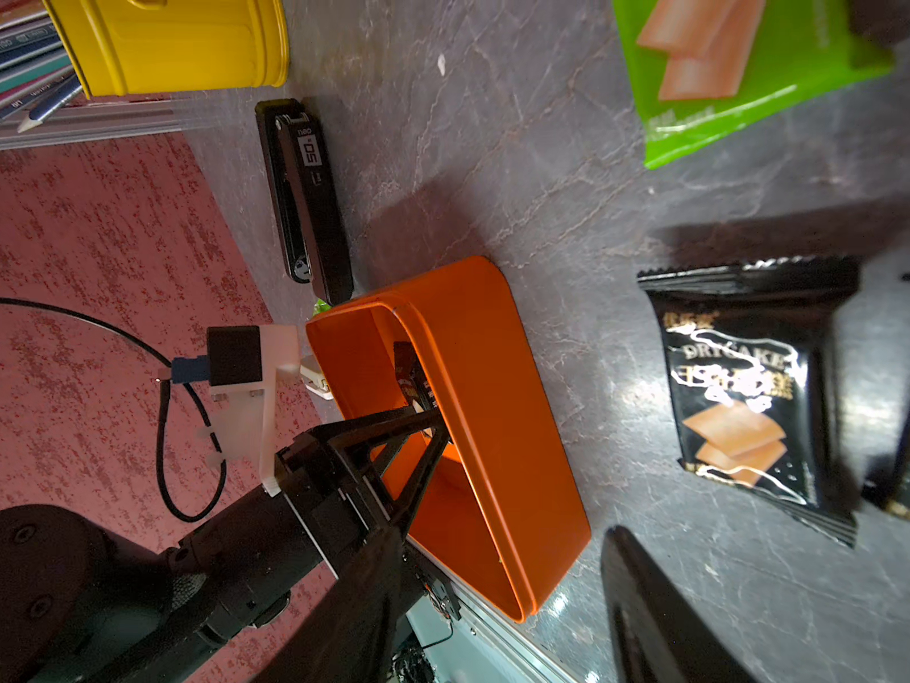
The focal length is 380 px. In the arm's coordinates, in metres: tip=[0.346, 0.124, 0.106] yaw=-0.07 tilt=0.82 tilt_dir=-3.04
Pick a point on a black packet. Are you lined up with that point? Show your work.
Black packet: at (747, 319)
Where the gripper would land if lowered straight down: (675, 374)
Offset right in the picture: about 0.018 m
Offset up in the picture: about 0.038 m
Picture right, in the arm's axes = (cos(yaw), sin(yaw)) = (cos(-0.07), sin(-0.07)) = (0.998, -0.070)
Picture up, in the arm's axes = (-sin(yaw), cos(yaw)) = (0.070, 0.998)
Move = offset right * picture right + offset up * picture up = 0.018 * (0.998, -0.070) + 0.038 * (0.070, 0.998) = (0.021, 0.037) m
New position = tip + move = (0.346, 0.124) + (0.021, 0.037) = (0.367, 0.161) m
Length of the move = sqrt(0.021^2 + 0.037^2) = 0.043 m
Lined up (within 0.02 m)? 0.043 >= 0.02, so no
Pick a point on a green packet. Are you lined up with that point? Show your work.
Green packet: at (807, 58)
Where the gripper would land if lowered straight down: (675, 374)
Offset right in the picture: about 0.011 m
Offset up in the picture: about 0.095 m
Picture right, in the arm's axes = (cos(yaw), sin(yaw)) = (cos(-0.07), sin(-0.07)) = (0.998, -0.070)
Picture up, in the arm's axes = (-sin(yaw), cos(yaw)) = (0.070, 0.998)
Move = offset right * picture right + offset up * picture up = 0.011 * (0.998, -0.070) + 0.095 * (0.070, 0.998) = (0.018, 0.094) m
New position = tip + move = (0.346, 0.124) + (0.018, 0.094) = (0.364, 0.218) m
Length of the move = sqrt(0.018^2 + 0.094^2) = 0.096 m
Lined up (within 0.02 m)? 0.096 >= 0.02, so no
